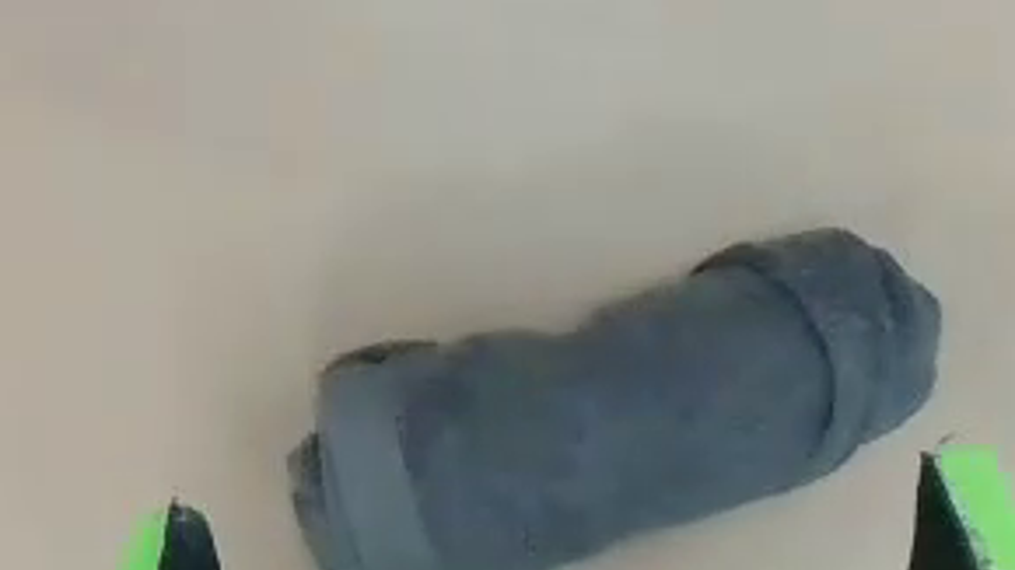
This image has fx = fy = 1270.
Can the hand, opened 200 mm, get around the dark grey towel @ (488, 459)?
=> Yes.
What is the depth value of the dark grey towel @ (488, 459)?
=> Looks like 364 mm.
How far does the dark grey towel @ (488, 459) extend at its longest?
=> It measures roughly 210 mm.
